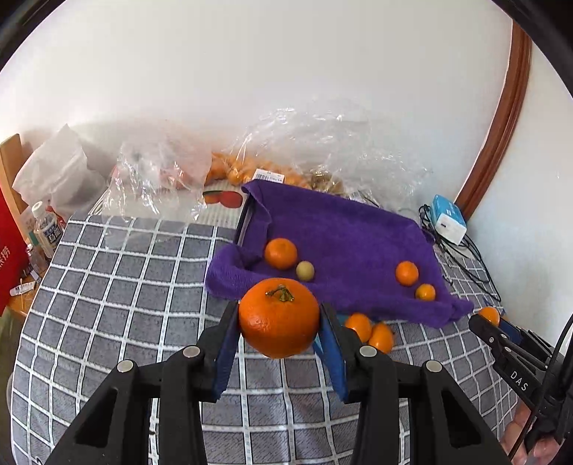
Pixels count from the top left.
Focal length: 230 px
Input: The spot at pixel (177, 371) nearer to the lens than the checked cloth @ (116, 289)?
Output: yes
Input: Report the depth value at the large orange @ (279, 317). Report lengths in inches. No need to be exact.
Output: 4 inches
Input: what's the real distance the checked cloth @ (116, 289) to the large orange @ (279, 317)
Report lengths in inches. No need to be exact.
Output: 9 inches
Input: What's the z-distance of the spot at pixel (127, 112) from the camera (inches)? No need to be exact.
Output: 15 inches
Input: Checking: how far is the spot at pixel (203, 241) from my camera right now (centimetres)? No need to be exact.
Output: 29 centimetres
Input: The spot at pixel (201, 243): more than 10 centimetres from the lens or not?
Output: yes
